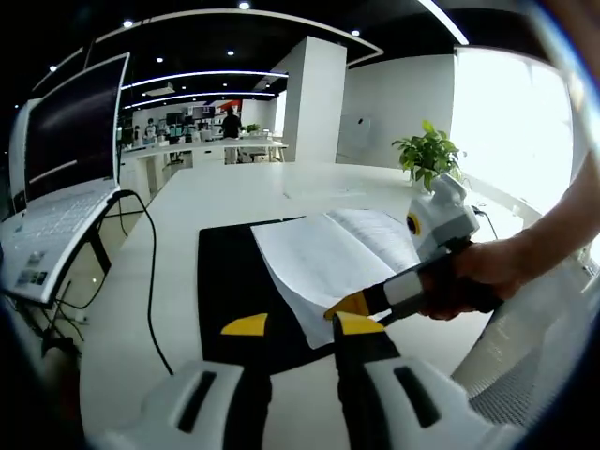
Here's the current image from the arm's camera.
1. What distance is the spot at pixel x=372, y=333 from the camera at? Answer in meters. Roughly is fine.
0.09 meters.
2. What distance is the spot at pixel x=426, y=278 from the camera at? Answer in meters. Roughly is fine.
0.14 meters.
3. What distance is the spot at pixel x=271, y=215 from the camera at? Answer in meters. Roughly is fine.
0.48 meters.
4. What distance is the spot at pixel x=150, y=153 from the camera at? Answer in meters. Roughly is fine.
1.78 meters.
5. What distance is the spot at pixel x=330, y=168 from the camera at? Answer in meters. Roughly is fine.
1.11 meters.
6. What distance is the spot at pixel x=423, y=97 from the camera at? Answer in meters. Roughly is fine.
2.03 meters.
